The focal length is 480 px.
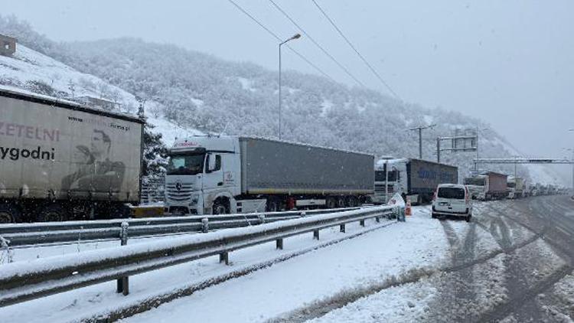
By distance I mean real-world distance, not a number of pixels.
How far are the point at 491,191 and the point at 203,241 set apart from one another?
179 feet

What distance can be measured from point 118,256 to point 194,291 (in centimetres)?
147

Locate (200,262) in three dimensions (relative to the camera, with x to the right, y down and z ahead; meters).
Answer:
(-1.48, 1.75, 8.22)

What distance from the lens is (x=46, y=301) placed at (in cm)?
554

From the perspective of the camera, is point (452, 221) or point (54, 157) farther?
point (452, 221)

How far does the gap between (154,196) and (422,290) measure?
26.1 meters

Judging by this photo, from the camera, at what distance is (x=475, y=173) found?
217 ft

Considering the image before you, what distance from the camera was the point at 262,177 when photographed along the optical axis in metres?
20.9

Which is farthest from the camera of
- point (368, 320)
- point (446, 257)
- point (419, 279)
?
point (446, 257)

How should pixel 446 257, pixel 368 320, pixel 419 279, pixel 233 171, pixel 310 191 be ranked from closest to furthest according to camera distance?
pixel 368 320 < pixel 419 279 < pixel 446 257 < pixel 233 171 < pixel 310 191

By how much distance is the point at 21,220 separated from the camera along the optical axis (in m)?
13.5

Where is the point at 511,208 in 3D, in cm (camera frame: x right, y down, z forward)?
(1677, 351, 3562)

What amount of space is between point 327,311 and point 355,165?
77.4 feet

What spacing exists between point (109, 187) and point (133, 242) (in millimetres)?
5207

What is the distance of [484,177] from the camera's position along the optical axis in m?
53.1

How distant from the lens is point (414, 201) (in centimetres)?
3753

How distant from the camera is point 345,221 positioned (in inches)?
556

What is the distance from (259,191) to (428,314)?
15.0m

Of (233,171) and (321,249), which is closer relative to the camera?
(321,249)

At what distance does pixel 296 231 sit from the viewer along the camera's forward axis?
34.6 feet

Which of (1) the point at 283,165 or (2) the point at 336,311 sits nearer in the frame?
(2) the point at 336,311

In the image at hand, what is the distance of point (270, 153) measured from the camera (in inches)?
852

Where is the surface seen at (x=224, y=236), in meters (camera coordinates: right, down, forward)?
(-1.02, 1.23, 7.81)
